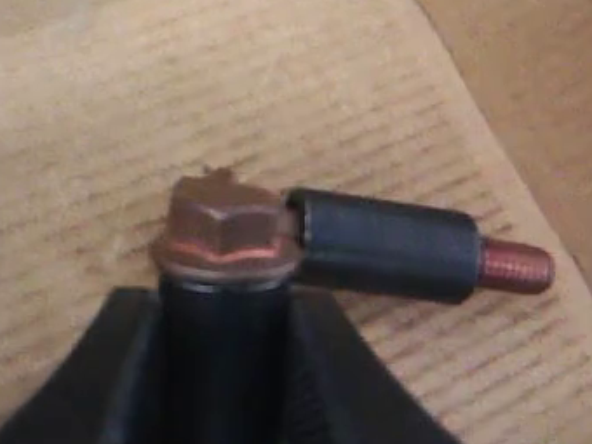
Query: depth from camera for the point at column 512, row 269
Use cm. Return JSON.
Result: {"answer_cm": 17.2}
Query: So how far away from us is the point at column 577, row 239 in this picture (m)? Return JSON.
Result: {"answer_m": 0.183}
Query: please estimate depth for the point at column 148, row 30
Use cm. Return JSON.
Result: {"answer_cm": 17.0}
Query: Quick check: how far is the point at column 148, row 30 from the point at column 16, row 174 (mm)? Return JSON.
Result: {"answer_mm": 41}
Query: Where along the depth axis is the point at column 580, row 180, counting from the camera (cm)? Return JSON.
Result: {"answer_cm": 17.7}
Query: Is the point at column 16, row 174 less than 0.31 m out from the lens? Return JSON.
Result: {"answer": true}
